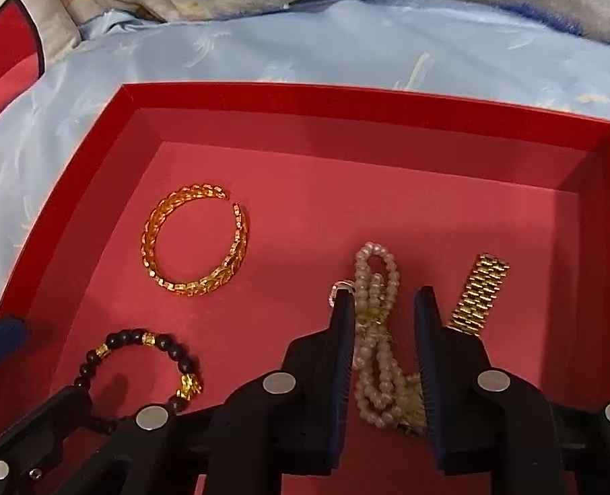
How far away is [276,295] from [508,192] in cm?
11.0

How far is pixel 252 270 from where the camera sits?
0.610ft

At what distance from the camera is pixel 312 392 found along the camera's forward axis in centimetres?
8.2

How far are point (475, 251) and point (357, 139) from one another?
71mm

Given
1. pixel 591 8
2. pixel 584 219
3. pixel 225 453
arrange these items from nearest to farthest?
pixel 225 453 < pixel 584 219 < pixel 591 8

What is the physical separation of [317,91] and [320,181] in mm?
46

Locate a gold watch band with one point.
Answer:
(479,294)

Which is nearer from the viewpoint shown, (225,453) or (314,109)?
(225,453)

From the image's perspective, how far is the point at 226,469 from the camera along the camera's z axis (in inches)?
2.47

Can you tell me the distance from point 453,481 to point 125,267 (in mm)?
181

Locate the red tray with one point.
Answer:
[368,112]

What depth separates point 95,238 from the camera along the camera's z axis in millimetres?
211

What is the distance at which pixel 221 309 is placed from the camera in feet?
0.597

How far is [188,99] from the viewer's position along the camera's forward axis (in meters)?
0.196

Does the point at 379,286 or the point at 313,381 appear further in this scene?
the point at 379,286

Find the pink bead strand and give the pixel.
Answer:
(378,354)

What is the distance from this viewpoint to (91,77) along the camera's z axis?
1.015 feet

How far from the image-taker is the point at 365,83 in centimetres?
20.9

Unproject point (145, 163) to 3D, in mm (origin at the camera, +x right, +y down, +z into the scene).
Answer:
(-97, -47, 234)

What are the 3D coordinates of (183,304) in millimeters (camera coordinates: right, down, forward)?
(-57, 27, 189)
